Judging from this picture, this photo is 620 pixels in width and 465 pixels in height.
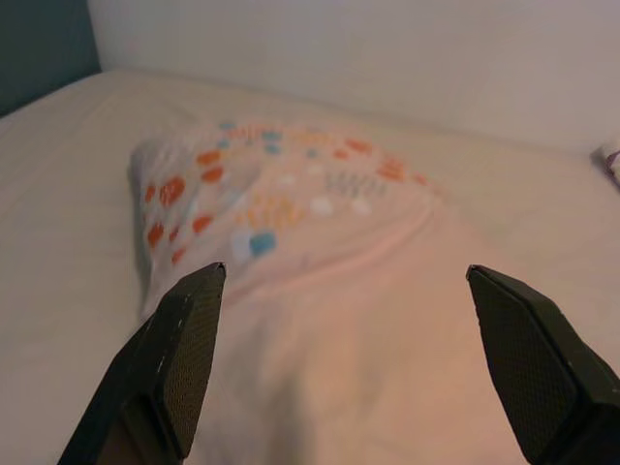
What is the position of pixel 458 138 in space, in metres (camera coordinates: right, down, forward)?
(0.361, -0.218, 0.961)

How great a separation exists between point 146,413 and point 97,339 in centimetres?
37.6

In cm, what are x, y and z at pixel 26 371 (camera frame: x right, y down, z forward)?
(-25.4, 12.9, 35.1)

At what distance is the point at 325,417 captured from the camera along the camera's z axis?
0.684 feet

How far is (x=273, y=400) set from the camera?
0.211 meters

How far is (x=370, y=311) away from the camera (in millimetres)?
266

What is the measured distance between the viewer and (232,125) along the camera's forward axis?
535 millimetres

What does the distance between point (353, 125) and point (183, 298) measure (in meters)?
0.866

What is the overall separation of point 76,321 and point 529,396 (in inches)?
16.97

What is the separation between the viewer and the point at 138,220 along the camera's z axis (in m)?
0.538

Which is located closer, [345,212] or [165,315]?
[165,315]

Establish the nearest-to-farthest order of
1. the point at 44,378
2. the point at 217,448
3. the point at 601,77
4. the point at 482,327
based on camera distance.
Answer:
the point at 482,327 < the point at 217,448 < the point at 44,378 < the point at 601,77

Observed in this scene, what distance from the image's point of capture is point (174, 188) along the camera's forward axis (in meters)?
0.436

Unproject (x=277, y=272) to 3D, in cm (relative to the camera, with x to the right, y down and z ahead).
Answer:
(-2.3, 3.2, 27.6)

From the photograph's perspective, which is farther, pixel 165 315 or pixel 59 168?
pixel 59 168

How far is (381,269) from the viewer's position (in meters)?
0.300

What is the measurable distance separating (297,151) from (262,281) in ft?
0.744

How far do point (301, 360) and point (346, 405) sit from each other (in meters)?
0.034

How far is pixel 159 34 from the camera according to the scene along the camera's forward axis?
0.904 meters

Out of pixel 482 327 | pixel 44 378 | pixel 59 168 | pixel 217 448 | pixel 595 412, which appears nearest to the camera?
pixel 595 412

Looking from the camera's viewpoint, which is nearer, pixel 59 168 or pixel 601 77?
pixel 59 168

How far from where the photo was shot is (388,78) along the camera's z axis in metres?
0.924
